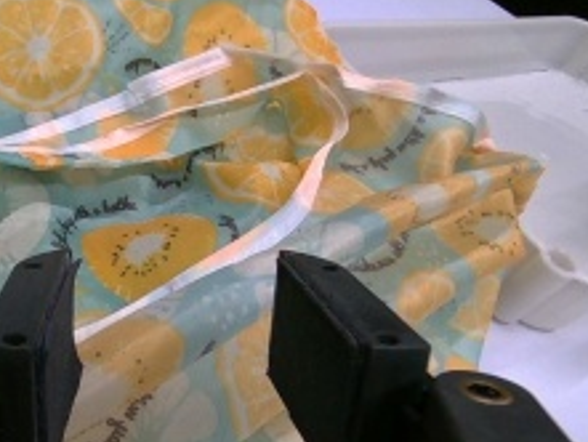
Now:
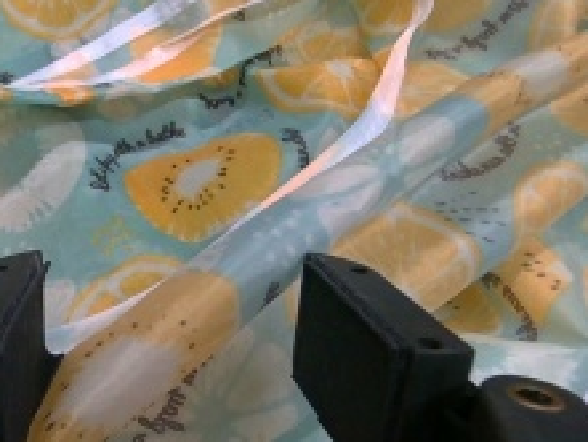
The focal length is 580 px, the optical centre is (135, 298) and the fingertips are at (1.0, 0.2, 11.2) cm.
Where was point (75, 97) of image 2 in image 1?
[47, 163]
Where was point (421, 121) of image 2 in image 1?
[339, 225]
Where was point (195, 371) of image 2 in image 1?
[138, 407]
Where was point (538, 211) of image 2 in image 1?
[416, 306]
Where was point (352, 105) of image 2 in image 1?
[278, 201]
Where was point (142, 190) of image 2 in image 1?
[96, 253]
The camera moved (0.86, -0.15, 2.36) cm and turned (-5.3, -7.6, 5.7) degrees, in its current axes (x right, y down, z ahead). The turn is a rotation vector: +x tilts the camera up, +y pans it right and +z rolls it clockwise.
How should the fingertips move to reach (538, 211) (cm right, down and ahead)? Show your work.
In image 1: (416, 306)
Lens distortion: small, but the shift is too small to rely on once the turn is undone
Estimated depth: about 14.6 cm
Right of the camera: about 10.3 cm
Down from the camera: about -2.2 cm
Offset = (right, down, depth) - fingertips = (10.3, -2.2, 14.6) - (1.0, 0.2, 11.2) = (9.3, -2.4, 3.4) cm
Between the fingers? no
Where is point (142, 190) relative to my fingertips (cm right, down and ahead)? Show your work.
In image 1: (96, 253)
Lens distortion: small
Corrected for the turn = (96, 253) rotated by (5.3, 7.6, -5.7) degrees = (166, 199)
Parallax in x = 166 - 142 = 24 px
Pixels from centre = 166 - 135 = 31 px
Depth = (focal length * move right - pixels from centre * move ahead) / parallax = (580 * 0.86 - 31 * 2.36) / 24 = (498.8 - 73.16) / 24 = 425.64 / 24 = 17.7 cm
Right of the camera = (x - centre x) * depth / focal length = (142 - 135) * 17.7 / 580 = 0.2 cm
Down from the camera = (y - centre y) * depth / focal length = (190 - 298) * 17.7 / 580 = -3.3 cm
Offset = (right, down, depth) - fingertips = (0.2, -3.3, 17.7) - (1.0, 0.2, 11.2) = (-0.8, -3.5, 6.5) cm
Between the fingers? no
